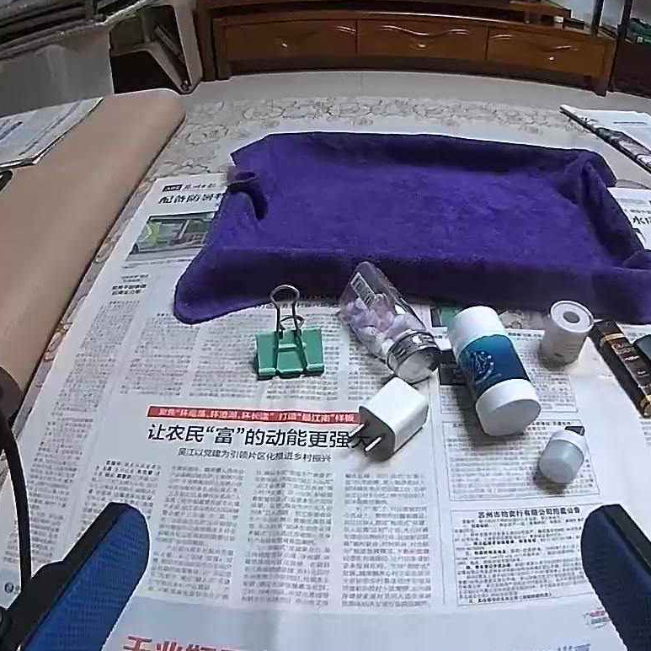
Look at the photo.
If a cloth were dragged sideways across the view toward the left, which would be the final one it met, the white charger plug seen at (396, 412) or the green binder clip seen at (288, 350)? The green binder clip
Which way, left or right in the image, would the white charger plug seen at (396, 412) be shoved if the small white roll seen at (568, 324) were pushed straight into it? Left
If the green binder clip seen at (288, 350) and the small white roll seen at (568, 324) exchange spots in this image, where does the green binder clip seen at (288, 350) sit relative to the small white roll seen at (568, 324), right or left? Right
